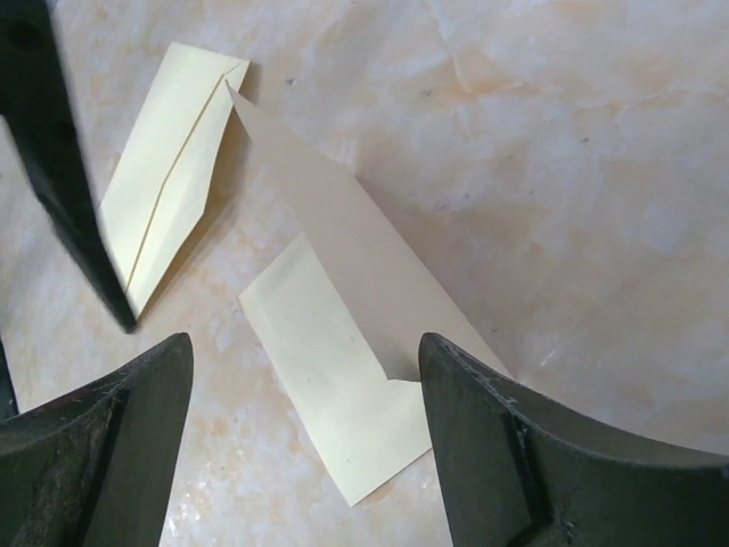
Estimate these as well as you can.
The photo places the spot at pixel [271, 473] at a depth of 10.8 in.
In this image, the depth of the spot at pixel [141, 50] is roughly 17.4 in.
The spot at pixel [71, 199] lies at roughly 6.3 in from the camera.
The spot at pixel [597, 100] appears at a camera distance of 8.8 in.
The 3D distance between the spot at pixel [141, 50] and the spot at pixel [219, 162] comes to 7.4 in.
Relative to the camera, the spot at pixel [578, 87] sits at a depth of 9.0 in.
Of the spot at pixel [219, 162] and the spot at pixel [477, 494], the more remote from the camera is the spot at pixel [219, 162].
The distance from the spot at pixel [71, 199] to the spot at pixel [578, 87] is 8.5 in.
